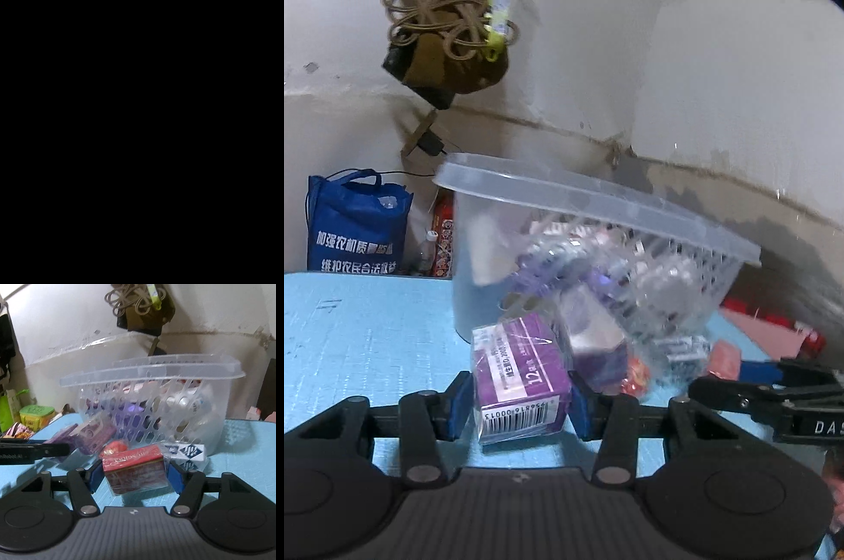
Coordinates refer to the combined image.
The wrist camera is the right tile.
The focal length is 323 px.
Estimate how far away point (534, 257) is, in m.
0.20
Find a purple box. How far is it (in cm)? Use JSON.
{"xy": [519, 379], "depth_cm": 14.0}
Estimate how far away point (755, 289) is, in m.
0.82
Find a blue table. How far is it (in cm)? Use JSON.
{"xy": [324, 344], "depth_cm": 20.4}
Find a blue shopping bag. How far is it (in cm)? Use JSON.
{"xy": [356, 228], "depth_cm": 65.5}
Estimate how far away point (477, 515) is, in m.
0.05
